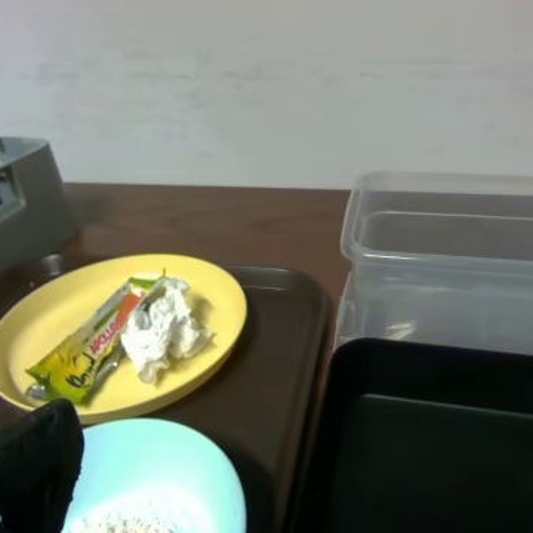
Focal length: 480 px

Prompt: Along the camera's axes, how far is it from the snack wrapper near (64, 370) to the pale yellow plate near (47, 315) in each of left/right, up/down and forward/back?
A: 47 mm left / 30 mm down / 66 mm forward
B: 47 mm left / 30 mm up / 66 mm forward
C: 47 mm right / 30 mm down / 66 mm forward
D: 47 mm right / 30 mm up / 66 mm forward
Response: B

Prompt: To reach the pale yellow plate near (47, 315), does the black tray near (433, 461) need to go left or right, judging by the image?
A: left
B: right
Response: A

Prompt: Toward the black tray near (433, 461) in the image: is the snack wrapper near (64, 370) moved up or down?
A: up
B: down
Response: B

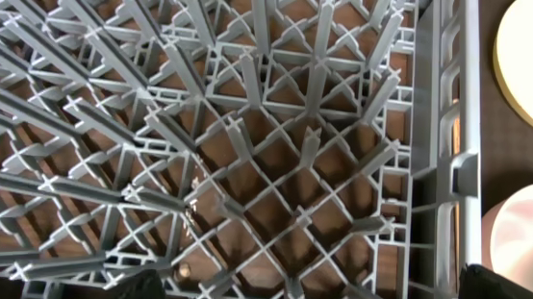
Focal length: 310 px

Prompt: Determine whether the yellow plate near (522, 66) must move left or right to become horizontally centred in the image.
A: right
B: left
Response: B

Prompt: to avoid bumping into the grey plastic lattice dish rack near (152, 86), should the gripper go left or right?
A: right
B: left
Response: A

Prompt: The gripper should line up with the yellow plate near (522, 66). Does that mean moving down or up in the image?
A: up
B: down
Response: A

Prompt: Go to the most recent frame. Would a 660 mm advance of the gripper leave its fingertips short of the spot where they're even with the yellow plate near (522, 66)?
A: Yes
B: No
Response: B

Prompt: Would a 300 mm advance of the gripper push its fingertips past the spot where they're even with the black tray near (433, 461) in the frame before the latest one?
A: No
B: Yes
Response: B

